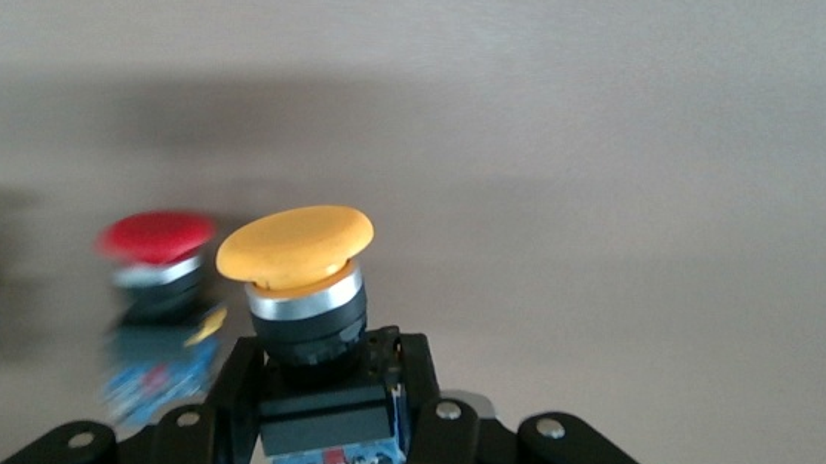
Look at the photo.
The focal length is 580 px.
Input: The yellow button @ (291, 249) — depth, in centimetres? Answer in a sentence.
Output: The camera is 14.5 centimetres from the yellow button @ (291, 249).
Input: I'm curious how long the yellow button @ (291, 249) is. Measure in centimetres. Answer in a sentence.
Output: I'd guess 4.1 centimetres.
